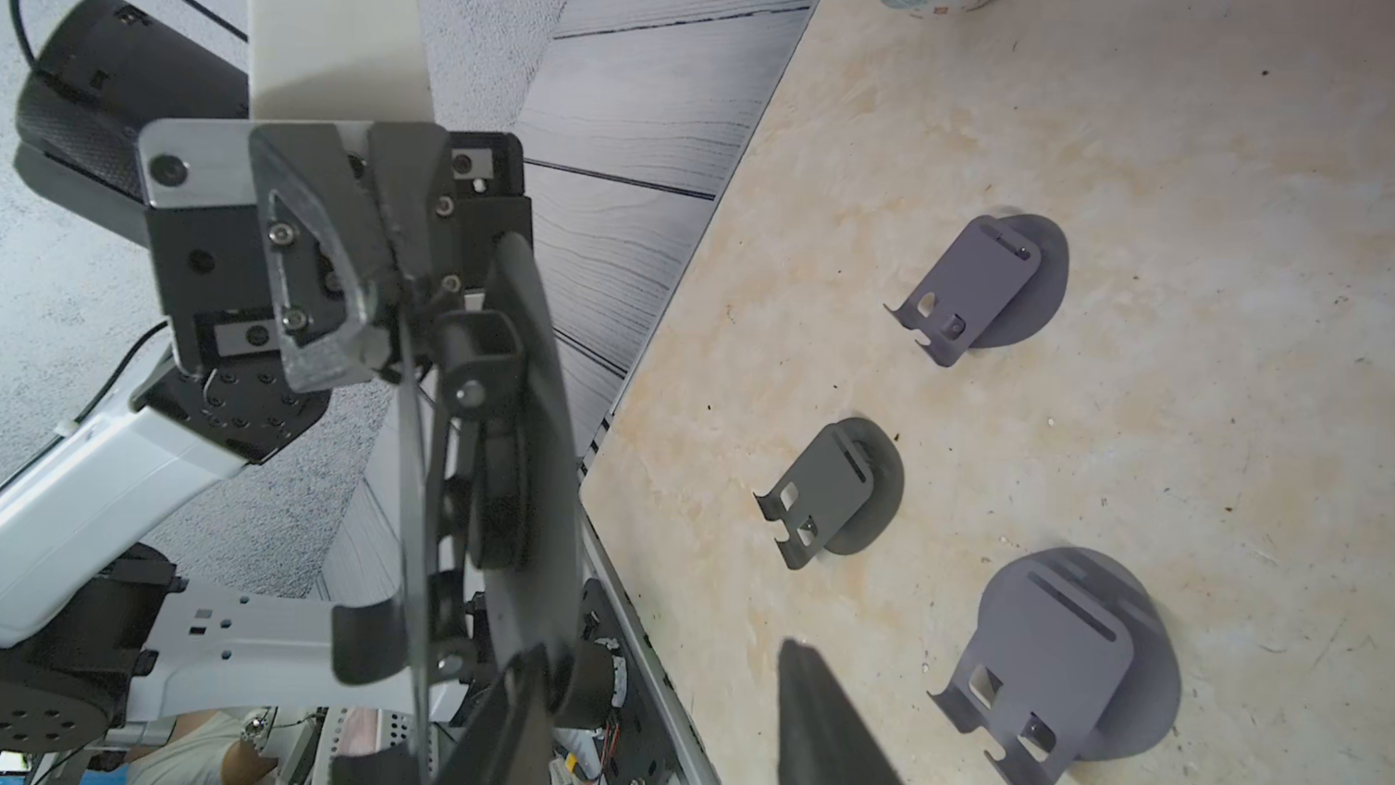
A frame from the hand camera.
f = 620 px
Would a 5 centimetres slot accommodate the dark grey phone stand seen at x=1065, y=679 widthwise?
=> No
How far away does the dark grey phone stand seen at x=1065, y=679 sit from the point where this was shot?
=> About 10.7 inches.
